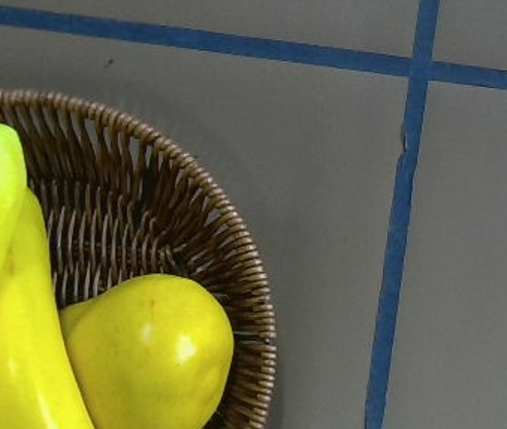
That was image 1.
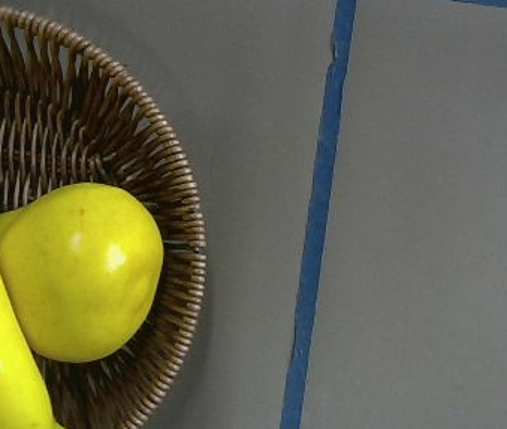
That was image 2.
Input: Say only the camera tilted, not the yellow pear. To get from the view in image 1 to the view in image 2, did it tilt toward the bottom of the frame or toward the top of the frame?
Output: Toward the bottom of the frame.
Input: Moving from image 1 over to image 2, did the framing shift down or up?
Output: Down.
